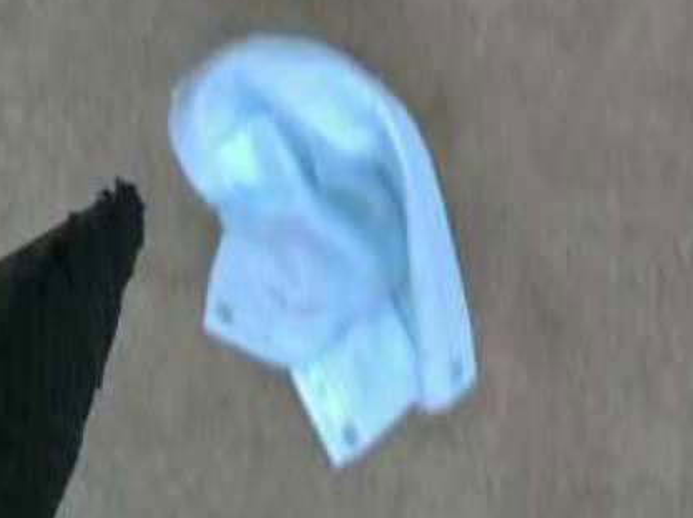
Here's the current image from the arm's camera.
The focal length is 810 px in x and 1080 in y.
To grasp the blue mask near <326, 239>, the gripper must open about 8.6 cm.
Measured from the camera, the blue mask near <326, 239> is 27.4 cm away.
